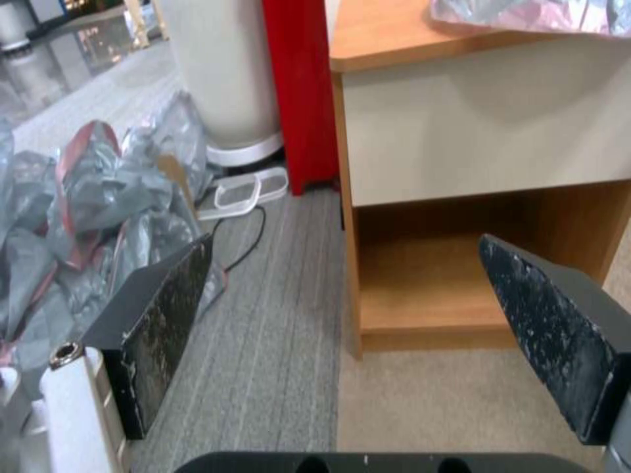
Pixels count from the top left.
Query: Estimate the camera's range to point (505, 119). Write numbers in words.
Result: Three hundred ninety-three millimetres.
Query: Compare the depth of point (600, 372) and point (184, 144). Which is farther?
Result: Point (184, 144).
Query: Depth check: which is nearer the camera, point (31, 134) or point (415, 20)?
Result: Point (415, 20).
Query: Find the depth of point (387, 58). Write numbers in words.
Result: Three hundred fifty-nine millimetres.
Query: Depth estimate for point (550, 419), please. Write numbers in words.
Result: Five hundred nineteen millimetres.
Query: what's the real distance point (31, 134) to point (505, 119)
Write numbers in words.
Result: Two thousand six hundred forty-one millimetres.
